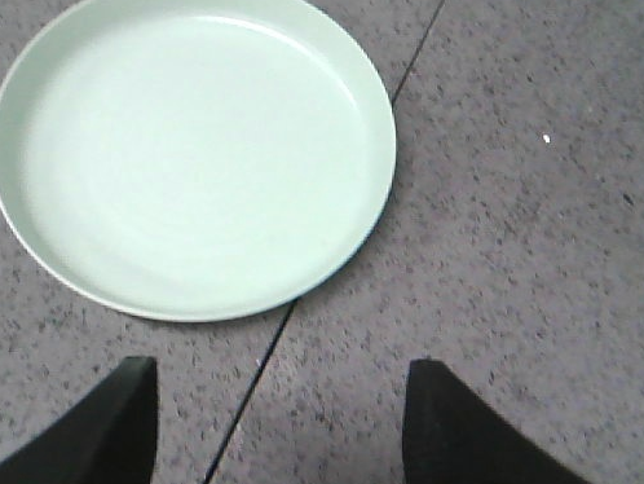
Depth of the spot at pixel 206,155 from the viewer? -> It's 0.302m away.
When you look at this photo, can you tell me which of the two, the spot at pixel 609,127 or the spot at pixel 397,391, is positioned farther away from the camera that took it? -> The spot at pixel 609,127 is further.
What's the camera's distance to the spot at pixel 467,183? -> Around 0.316m.
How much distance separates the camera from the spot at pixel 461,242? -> Approximately 0.301m.
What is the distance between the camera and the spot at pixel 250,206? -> Roughly 0.293m from the viewpoint.
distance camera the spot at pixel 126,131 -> That's 0.303m.
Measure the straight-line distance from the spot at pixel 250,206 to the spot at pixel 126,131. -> The distance is about 0.072m.
